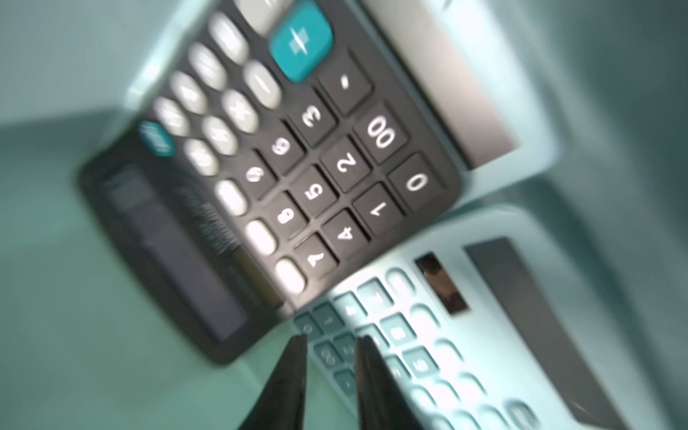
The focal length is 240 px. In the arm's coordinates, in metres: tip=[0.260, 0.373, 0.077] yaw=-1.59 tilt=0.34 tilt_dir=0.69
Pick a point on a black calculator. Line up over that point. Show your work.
Black calculator: at (285, 114)
Spot straight below the gripper: (352, 290)
Error right in the picture ≈ -0.026 m
Error up in the picture ≈ 0.086 m
Picture right, in the arm's axes = (cos(yaw), sin(yaw)) = (cos(-1.59), sin(-1.59)) = (-0.019, -1.000)
Picture up, in the arm's axes = (-sin(yaw), cos(yaw)) = (1.000, -0.019)
Move = error right * picture right + error up * picture up = -0.026 * (-0.019, -1.000) + 0.086 * (1.000, -0.019) = (0.086, 0.024) m
Target = tip + move = (0.260, 0.373) + (0.086, 0.024) = (0.346, 0.397) m
Length of the move = sqrt(0.086^2 + 0.024^2) = 0.089 m
Already lined up (within 0.02 m)? 0.089 >= 0.02, so no
